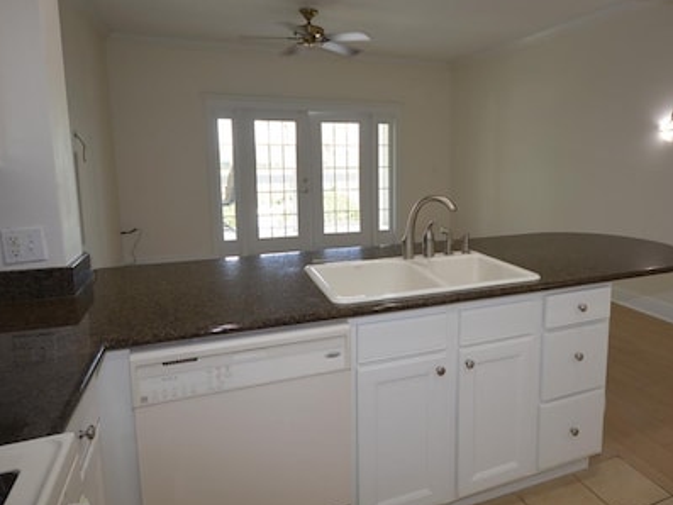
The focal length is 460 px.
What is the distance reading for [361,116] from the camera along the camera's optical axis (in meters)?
5.84

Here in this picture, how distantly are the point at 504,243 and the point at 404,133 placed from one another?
3985 millimetres

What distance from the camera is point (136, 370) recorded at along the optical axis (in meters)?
1.40

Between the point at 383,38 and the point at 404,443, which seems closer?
the point at 404,443

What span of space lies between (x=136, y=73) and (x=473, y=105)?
388 centimetres

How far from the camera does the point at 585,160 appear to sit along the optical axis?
156 inches

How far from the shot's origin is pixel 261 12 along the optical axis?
3.98 metres

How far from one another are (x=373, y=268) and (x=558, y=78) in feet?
11.4

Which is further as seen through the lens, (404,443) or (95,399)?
(404,443)

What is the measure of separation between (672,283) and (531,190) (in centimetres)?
177

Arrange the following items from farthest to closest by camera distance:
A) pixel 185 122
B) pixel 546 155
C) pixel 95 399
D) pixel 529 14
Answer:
pixel 185 122
pixel 546 155
pixel 529 14
pixel 95 399

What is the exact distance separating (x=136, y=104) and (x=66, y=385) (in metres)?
4.68

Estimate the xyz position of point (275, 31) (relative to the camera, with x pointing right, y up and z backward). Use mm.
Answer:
(-588, 2252, -4616)

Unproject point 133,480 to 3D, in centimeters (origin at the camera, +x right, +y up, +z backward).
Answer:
(-55, -63, -149)

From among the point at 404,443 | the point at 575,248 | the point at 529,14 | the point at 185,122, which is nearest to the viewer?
the point at 404,443

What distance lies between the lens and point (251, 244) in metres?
5.84

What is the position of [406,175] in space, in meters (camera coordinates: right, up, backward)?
(0.98, 1.08, -6.14)

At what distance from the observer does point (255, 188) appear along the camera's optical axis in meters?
5.74

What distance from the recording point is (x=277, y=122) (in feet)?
18.5

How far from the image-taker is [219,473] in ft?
4.97

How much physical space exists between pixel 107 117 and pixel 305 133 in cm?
203

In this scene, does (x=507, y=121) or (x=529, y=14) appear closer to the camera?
(x=529, y=14)

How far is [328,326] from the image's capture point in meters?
1.50
